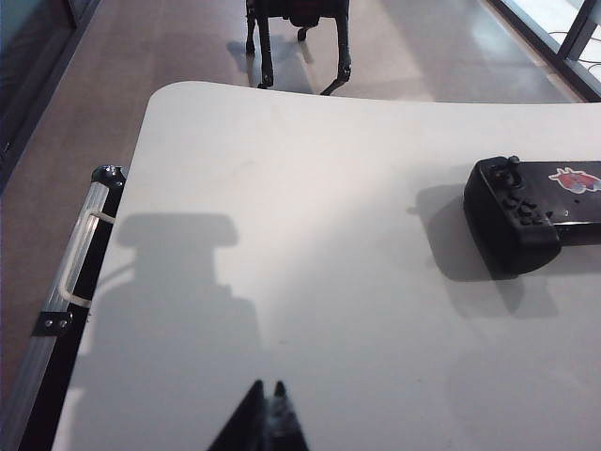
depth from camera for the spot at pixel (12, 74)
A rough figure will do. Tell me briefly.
It's 140 cm away.

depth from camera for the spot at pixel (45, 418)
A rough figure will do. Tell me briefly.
It's 42 cm away.

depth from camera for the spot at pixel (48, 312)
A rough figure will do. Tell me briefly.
It's 50 cm away.

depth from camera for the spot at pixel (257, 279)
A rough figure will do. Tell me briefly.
It's 32 cm away.

